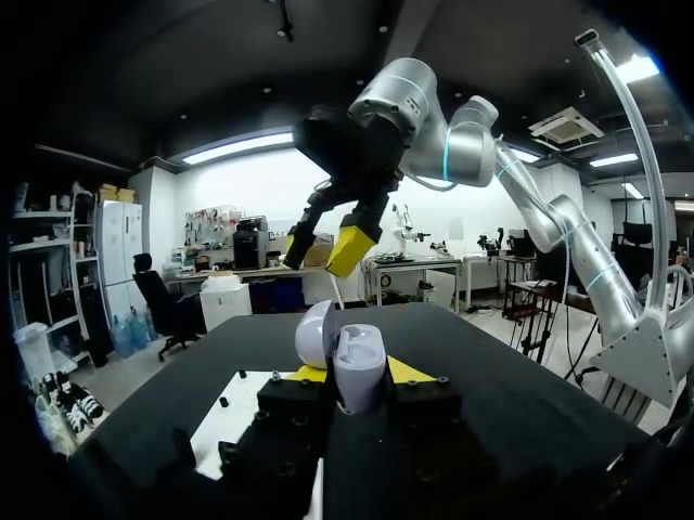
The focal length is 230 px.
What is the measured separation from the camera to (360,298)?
326.2 cm

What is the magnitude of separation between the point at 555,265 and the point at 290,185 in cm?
314.3

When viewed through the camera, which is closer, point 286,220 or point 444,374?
point 444,374

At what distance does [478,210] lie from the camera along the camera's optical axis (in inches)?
125.12

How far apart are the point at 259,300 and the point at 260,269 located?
39.7 cm

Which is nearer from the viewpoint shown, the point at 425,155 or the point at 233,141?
the point at 425,155

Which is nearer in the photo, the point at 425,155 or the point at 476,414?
the point at 476,414

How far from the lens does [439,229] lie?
3.15 meters

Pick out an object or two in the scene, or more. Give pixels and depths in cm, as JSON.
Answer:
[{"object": "case", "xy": [348, 363], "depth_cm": 9.7}]

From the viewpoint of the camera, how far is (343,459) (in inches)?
6.83

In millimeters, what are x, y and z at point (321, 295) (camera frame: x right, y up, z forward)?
(-570, -307, 3111)

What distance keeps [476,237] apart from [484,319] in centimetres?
130.5

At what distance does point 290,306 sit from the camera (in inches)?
109.95

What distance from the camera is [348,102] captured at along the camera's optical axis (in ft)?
8.53

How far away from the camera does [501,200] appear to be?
10.494ft

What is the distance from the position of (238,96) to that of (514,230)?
4.75 meters

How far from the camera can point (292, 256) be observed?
0.805ft

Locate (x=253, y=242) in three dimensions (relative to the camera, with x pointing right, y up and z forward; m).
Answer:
(-1.316, 0.370, 2.511)
